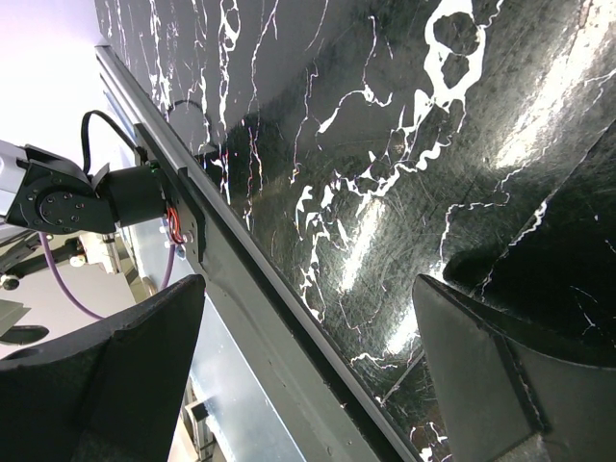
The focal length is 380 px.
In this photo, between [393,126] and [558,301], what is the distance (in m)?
0.084

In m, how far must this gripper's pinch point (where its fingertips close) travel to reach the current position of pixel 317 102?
0.090

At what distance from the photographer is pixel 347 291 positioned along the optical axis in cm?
20.9

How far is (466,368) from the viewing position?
9.9 centimetres

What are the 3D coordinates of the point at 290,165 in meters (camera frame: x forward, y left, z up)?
(0.219, 0.013, 0.041)

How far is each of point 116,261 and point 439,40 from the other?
147.0 cm

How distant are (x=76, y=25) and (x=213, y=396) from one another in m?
0.598

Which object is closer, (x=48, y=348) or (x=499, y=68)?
(x=48, y=348)

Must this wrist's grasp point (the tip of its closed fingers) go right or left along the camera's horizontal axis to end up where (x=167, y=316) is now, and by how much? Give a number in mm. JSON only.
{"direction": "left", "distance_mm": 41}

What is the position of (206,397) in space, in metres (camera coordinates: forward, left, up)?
(0.661, 0.186, -0.287)

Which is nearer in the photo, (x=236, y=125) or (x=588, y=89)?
(x=588, y=89)

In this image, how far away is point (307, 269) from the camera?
0.780ft

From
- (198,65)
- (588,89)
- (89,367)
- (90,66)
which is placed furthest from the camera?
(90,66)

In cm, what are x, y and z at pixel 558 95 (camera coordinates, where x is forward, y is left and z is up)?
(10.0, -6.6, 3.7)

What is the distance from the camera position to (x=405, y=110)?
14.1 cm

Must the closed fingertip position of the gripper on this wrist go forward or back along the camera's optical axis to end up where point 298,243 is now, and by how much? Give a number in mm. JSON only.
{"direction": "forward", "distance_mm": 88}

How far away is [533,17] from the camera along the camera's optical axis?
0.325 ft

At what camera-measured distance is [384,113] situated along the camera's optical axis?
0.493 ft

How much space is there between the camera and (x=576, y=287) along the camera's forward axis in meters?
0.110

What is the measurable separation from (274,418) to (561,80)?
1.208ft

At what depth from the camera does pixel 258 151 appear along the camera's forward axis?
0.806 feet

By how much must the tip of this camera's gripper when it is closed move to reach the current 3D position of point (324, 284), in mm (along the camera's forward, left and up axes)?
(77, -10, -10)

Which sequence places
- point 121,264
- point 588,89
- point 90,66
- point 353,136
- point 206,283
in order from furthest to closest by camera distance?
point 121,264, point 90,66, point 206,283, point 353,136, point 588,89

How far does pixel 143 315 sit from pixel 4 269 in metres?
1.423

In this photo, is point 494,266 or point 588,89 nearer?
point 588,89

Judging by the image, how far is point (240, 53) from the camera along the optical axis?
229 millimetres

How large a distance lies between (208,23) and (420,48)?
0.179 meters
